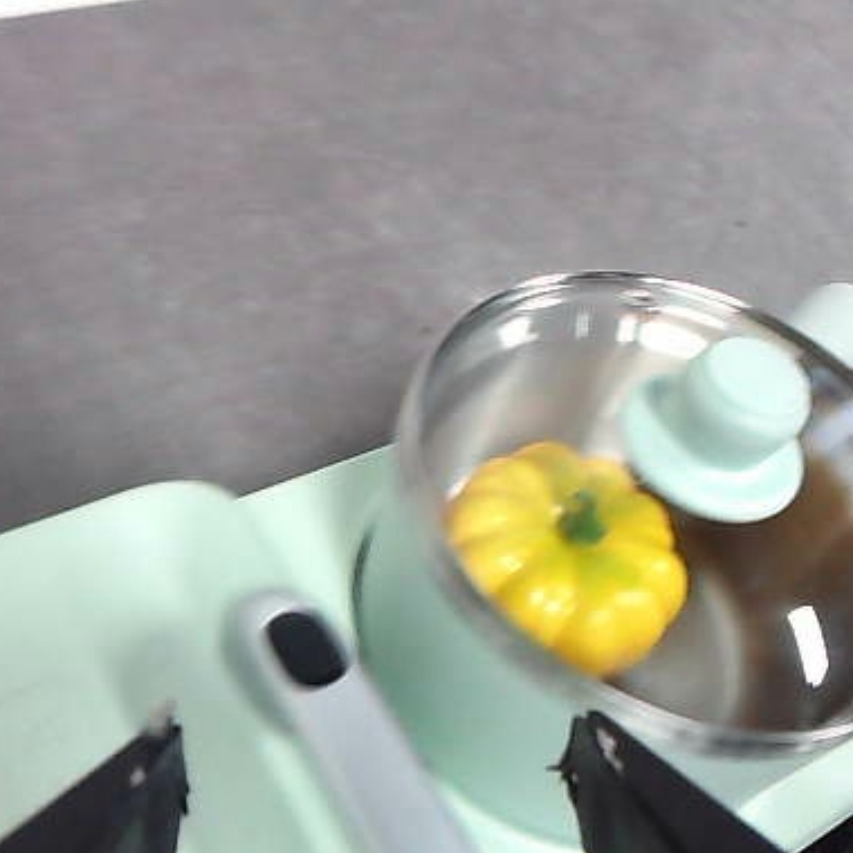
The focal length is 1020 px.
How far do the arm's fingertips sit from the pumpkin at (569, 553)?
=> 19.2 centimetres
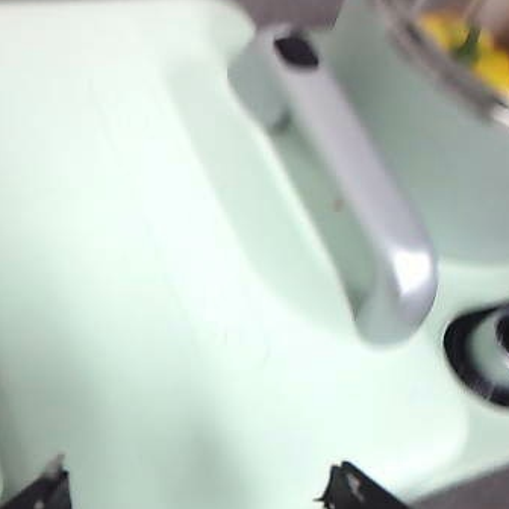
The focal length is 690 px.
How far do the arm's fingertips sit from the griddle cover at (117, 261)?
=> 13.3 centimetres
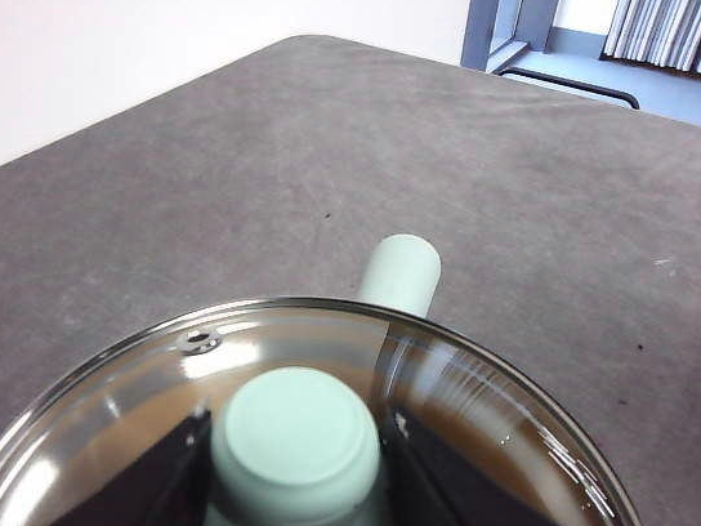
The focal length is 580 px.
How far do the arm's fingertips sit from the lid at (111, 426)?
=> 5.1 centimetres
